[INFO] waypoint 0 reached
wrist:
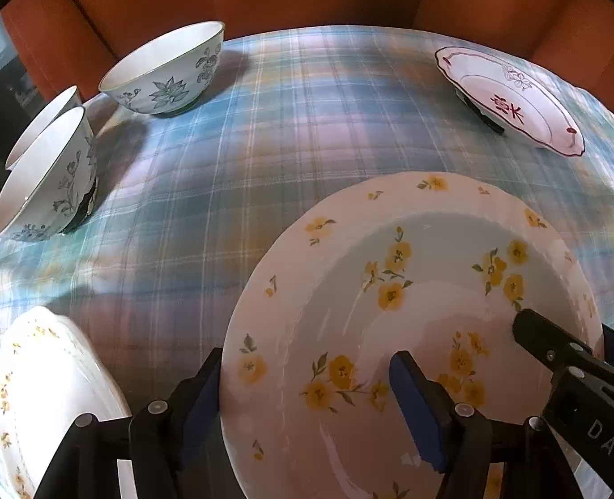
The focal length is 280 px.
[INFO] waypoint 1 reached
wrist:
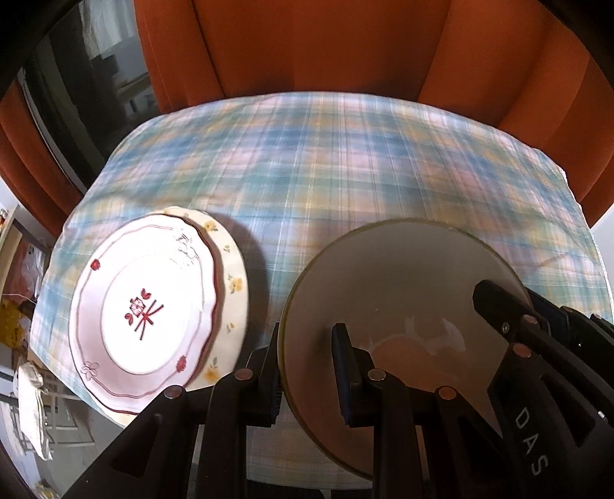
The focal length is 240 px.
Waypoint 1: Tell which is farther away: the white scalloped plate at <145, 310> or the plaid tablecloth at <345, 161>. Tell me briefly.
The plaid tablecloth is further away.

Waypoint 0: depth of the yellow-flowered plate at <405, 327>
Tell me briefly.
The depth is 122 mm.

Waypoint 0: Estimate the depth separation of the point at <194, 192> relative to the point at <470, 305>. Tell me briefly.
The gap is 54 mm.

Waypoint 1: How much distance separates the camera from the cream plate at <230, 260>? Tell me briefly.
Looks like 173 mm.

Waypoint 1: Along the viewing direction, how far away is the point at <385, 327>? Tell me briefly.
142 mm or so.

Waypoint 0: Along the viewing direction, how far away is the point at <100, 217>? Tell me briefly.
I'd estimate 179 mm.

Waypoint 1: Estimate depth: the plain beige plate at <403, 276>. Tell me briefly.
It's 133 mm away.

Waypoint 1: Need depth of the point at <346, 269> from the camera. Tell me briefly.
Somewhere near 123 mm.

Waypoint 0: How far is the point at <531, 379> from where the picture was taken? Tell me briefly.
The camera is 100 mm from the point at <531, 379>.

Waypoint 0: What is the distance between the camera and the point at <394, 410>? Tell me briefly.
Close to 107 mm.

